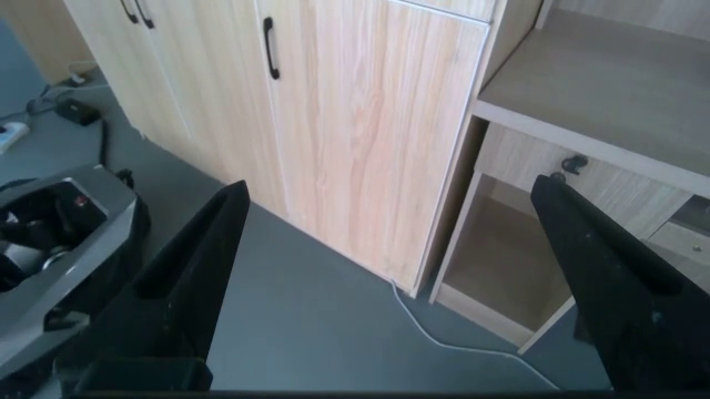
Say the depth of the spot at x=640, y=215.
52.0 cm
Could you figure out which of the spot at x=81, y=85 and the spot at x=500, y=289 is farther away?
the spot at x=81, y=85
Find the distance between the spot at x=585, y=379 and the spot at x=416, y=114.
78.0 cm
How far off is the spot at x=369, y=287 from whoever took this picture?
101.9 cm
Given the spot at x=416, y=114 and the spot at x=585, y=379, return the one closer to the camera.
the spot at x=416, y=114
